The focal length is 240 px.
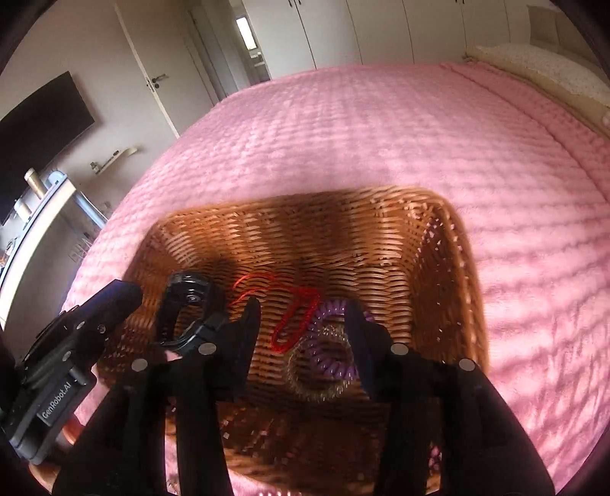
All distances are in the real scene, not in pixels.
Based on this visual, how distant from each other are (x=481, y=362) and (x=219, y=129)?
0.70 metres

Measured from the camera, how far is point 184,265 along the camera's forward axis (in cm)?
24.3

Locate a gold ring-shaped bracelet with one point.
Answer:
[317, 385]

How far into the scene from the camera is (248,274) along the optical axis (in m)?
0.21

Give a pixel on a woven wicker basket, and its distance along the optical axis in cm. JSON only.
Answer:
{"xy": [305, 214], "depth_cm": 18.5}

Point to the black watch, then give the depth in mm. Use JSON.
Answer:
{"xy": [187, 301], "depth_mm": 176}

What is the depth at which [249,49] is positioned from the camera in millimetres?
2943

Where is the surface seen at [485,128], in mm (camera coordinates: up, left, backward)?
(226, -340, -299)

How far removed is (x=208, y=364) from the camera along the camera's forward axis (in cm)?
6.9

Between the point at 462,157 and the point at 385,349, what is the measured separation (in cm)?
31.1

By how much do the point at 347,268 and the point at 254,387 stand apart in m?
0.12

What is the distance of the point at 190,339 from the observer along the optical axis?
0.462 feet

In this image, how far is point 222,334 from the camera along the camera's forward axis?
89 mm

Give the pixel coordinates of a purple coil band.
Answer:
[332, 343]

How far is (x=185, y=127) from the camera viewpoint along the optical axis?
1.85 metres

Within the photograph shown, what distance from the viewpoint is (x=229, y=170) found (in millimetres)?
373

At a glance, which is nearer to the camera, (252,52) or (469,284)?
(469,284)

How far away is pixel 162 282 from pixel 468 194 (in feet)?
1.16

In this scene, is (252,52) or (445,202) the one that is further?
(252,52)

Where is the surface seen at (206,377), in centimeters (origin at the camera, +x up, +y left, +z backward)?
(-4.2, 3.2, -6.4)

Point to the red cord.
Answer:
[296,321]

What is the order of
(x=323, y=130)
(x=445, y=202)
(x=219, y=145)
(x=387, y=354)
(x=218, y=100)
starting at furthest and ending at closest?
1. (x=218, y=100)
2. (x=219, y=145)
3. (x=323, y=130)
4. (x=445, y=202)
5. (x=387, y=354)

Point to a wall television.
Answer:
(42, 118)
